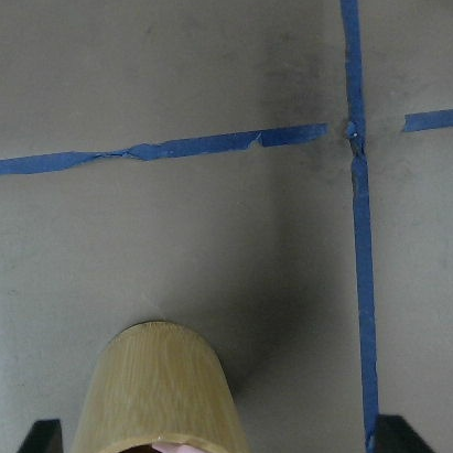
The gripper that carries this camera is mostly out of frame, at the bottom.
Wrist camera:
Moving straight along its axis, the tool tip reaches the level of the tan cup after 62 mm.
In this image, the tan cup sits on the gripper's left.
